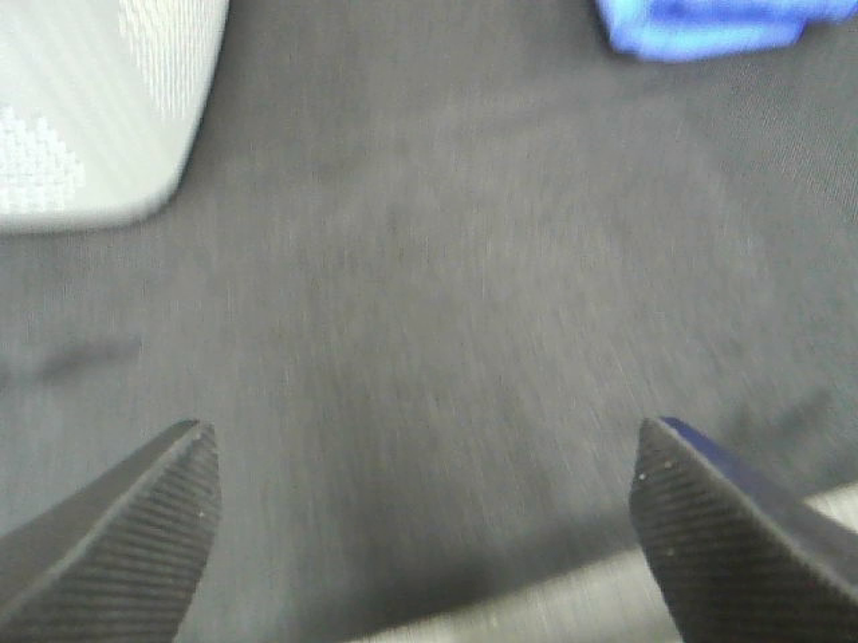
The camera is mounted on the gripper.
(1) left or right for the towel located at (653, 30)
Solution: right
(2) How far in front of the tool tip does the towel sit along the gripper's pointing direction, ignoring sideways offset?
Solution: 0.395 m
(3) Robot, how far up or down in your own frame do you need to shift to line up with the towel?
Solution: up by 0.078 m
